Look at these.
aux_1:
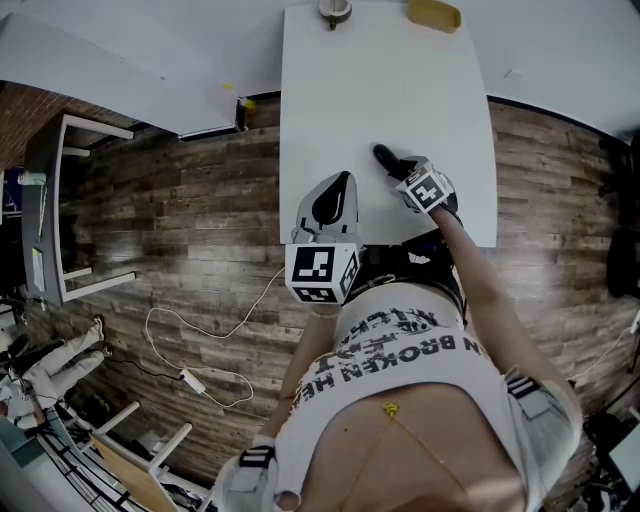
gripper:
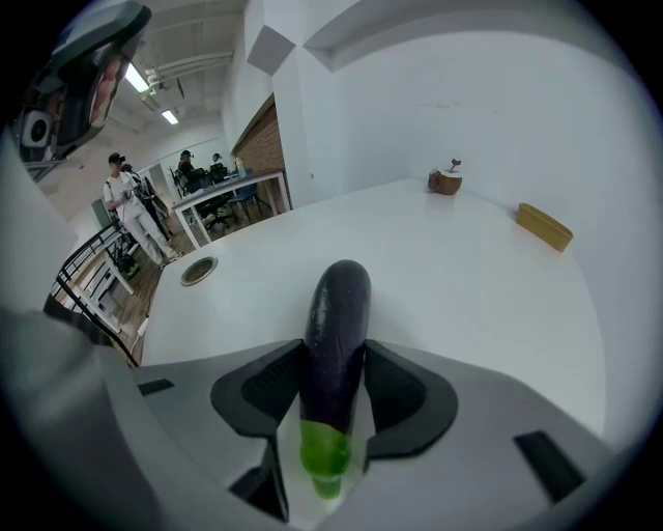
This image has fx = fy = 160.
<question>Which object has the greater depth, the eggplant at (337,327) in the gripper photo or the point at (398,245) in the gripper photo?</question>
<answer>point at (398,245) in the gripper photo</answer>
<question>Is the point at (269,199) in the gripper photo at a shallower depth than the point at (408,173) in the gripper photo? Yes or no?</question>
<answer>No</answer>
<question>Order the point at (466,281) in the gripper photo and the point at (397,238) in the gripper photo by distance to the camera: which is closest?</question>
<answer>point at (466,281) in the gripper photo</answer>
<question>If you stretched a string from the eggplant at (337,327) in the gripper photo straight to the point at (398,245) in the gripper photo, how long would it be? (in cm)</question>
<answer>16.1</answer>
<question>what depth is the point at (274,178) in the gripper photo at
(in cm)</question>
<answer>194.7</answer>
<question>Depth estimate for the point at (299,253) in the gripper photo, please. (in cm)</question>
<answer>21.5</answer>
